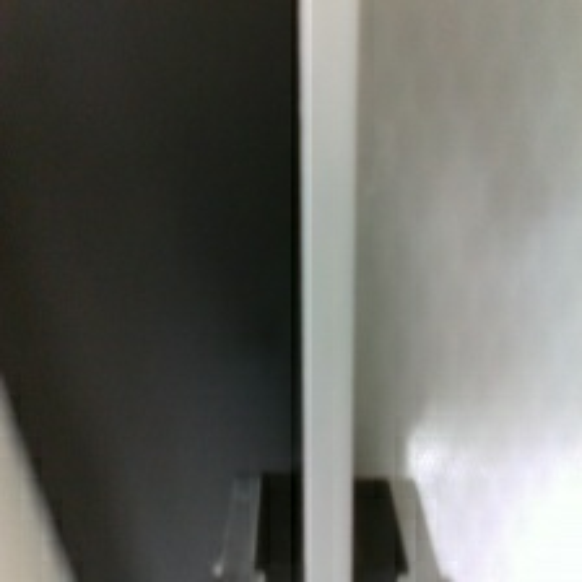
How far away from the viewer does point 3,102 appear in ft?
0.35

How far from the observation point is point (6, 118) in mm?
108

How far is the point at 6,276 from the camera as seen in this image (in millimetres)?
116

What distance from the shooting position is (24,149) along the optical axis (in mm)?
109

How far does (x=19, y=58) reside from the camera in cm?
10.5

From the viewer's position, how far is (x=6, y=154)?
10.9 centimetres
